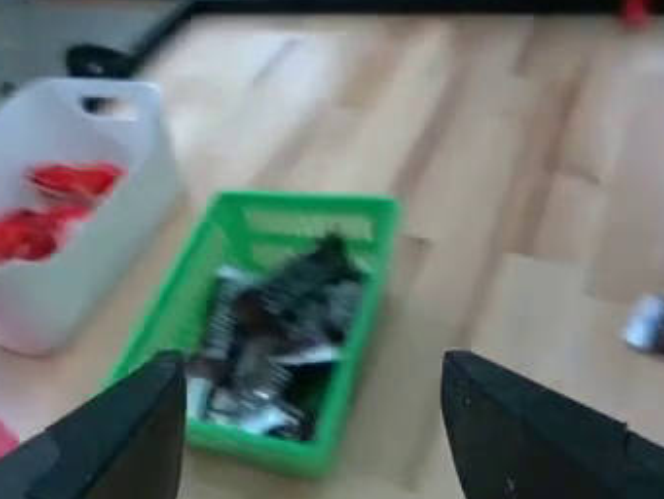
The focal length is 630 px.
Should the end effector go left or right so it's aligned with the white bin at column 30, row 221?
left
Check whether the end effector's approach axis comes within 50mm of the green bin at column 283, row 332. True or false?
false
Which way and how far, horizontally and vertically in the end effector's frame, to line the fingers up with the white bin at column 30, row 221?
left: 18.0cm and down: 7.2cm
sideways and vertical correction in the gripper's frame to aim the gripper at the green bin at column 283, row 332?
right: 0.2cm and down: 8.9cm
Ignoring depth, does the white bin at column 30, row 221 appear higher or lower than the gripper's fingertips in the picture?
higher
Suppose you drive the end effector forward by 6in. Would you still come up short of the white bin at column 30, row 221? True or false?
true
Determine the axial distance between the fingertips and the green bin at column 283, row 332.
20.2cm
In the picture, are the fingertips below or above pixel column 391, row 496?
above
